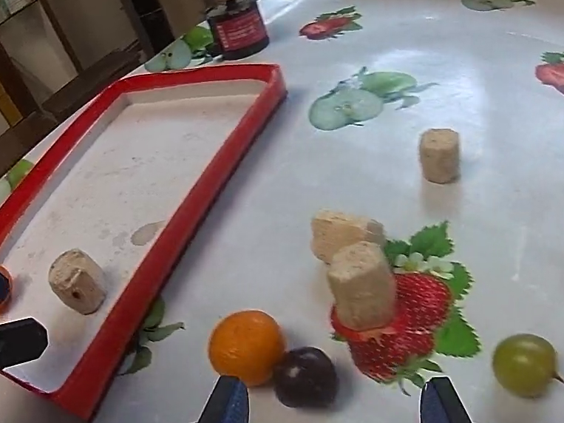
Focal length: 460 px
Input: How wide is the tan chunk located at (362,283) where the fingers would close on it? (Unit: metres) A rough figure will do.
Output: 0.03
Input: Need to know how long the tan chunk located at (362,283) is before moving on. (Unit: metres) A rough figure will do.
Output: 0.04
